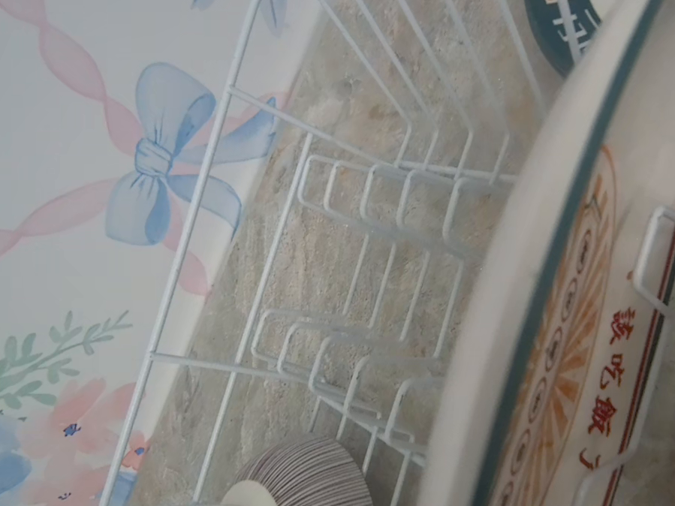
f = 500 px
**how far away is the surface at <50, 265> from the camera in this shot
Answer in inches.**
Around 17.0 in.

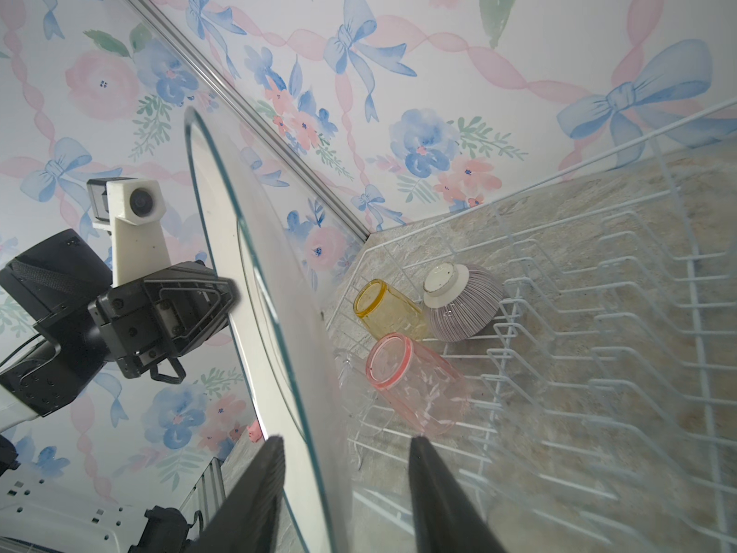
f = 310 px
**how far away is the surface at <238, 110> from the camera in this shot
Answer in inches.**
Around 31.9 in.

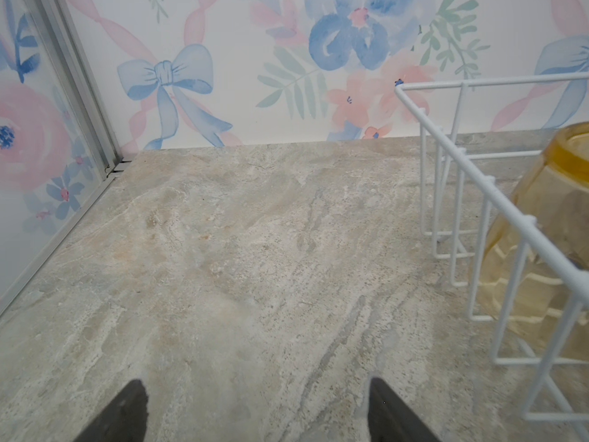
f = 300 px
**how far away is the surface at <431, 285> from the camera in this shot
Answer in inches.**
Around 9.7 in.

